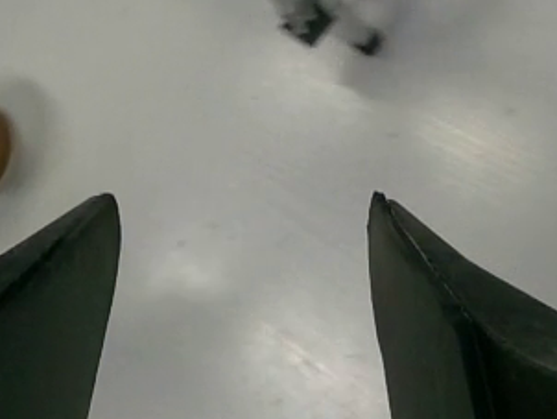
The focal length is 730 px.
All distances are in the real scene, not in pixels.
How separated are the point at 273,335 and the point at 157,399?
0.083 meters

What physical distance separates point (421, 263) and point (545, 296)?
0.284 metres

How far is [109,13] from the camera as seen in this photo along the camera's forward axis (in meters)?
0.484

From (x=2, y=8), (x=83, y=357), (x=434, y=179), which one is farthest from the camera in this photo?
(x=2, y=8)

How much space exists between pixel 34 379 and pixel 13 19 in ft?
1.556

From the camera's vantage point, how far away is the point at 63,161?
484 millimetres

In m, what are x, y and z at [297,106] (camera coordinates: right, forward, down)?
(0.011, 0.425, -0.061)

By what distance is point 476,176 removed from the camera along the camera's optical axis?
0.383 metres

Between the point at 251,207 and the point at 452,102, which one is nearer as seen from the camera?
the point at 452,102

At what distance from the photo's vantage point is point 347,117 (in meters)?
0.413

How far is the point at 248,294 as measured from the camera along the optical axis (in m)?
0.424

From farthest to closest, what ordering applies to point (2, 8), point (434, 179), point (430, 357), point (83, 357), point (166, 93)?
point (2, 8) > point (166, 93) > point (434, 179) > point (83, 357) > point (430, 357)

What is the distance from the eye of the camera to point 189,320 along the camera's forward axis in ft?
1.432

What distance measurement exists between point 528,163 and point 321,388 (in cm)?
16.1

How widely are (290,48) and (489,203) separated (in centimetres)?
14.7

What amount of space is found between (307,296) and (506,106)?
149mm

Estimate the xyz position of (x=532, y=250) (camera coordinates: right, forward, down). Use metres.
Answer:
(0.127, 0.369, 0.020)

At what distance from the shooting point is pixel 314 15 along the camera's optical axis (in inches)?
14.12

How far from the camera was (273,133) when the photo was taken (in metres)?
0.428

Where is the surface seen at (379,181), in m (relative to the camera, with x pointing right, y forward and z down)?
(0.055, 0.402, -0.016)

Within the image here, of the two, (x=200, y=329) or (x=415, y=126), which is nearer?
(x=415, y=126)

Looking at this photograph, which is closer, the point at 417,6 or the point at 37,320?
the point at 37,320

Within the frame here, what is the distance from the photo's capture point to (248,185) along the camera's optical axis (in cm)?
43.1
